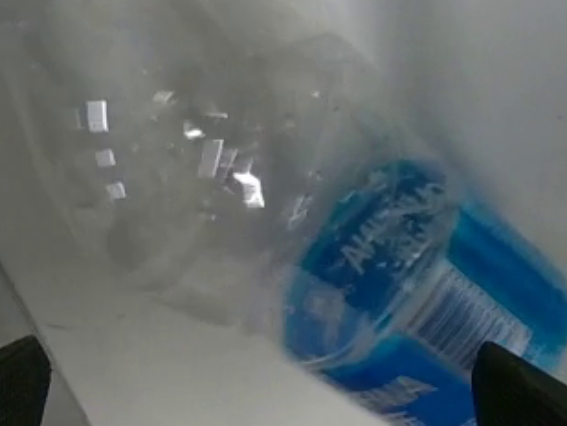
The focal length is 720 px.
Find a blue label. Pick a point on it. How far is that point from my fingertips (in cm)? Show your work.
Where the fingertips would meet: pixel (256, 357), depth ~ 14.9 cm
Blue label: pixel (410, 280), depth ~ 14.8 cm
Forward = object depth - fingertip depth = 14.8 - 14.9 = -0.1 cm
Right of the fingertips ~ 3.2 cm
Down from the fingertips ~ -1.6 cm
Straight-line distance = sqrt(forward**2 + right**2 + down**2) = sqrt((-0.1)**2 + 3.2**2 + (-1.6)**2) = 3.6 cm
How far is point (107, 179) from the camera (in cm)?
18.2
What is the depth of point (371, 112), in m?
0.180
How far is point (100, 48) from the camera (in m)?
0.163
